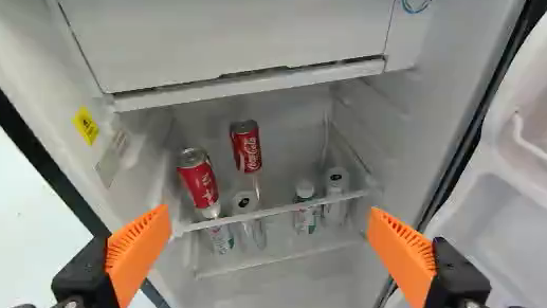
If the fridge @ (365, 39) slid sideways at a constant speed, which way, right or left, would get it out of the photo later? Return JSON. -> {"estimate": "left"}
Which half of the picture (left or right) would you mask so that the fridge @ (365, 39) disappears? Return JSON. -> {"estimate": "right"}
